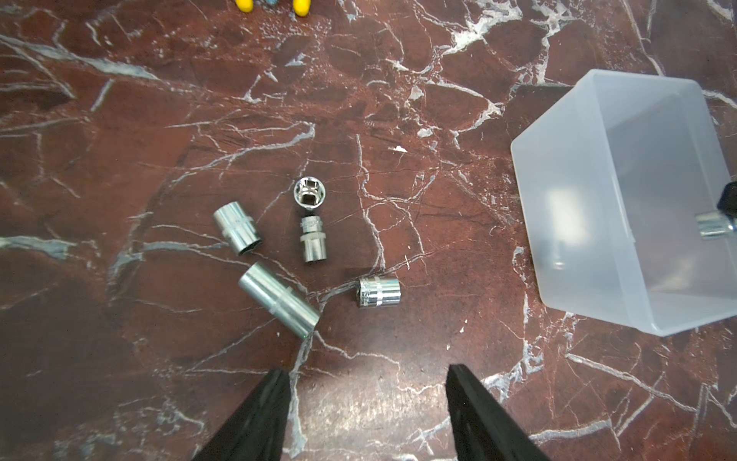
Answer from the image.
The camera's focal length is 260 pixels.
how long is the thing, the smaller socket at (x=236, y=226)
Approximately 2.7 centimeters.

